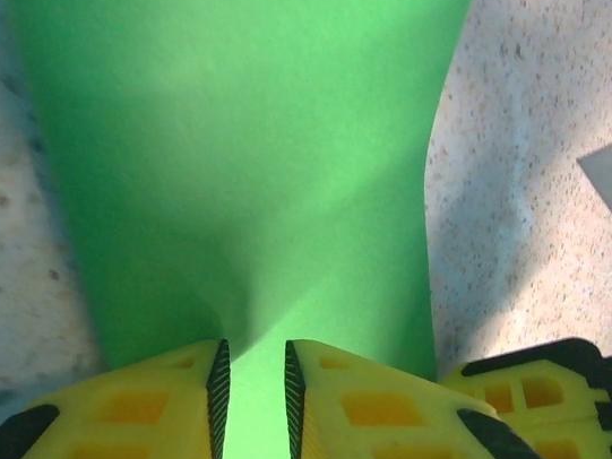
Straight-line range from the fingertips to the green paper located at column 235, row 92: 6 cm.
